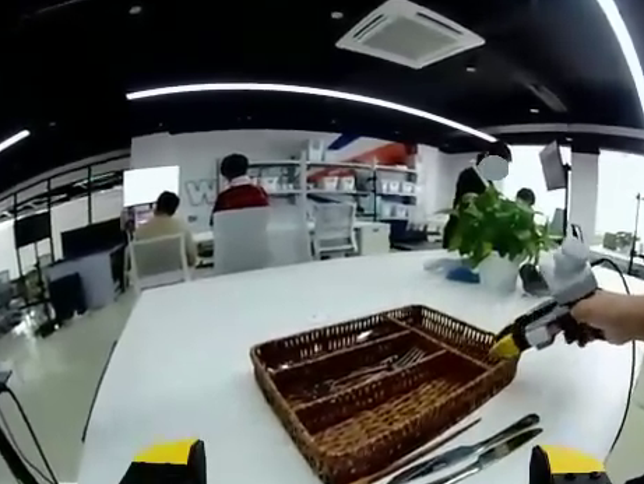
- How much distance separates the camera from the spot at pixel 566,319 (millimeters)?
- Approx. 262 millimeters.
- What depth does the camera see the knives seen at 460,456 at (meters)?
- Approx. 0.226 meters.
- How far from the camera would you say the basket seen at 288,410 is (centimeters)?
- Approx. 27.0 centimeters.
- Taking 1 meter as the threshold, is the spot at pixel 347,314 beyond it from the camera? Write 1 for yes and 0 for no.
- 0
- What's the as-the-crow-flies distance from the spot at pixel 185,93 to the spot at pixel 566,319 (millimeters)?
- Approx. 4608 millimeters.
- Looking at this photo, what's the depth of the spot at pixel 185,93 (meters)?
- Approx. 3.531 meters.
